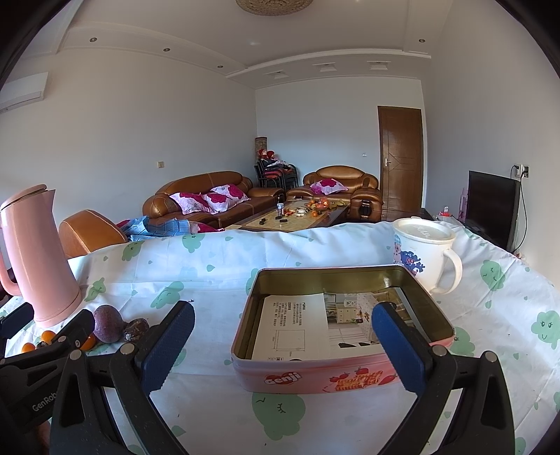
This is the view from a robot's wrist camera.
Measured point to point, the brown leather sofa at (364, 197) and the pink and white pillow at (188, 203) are 2.43 m apart.
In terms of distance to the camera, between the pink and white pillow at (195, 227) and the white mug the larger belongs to the pink and white pillow.
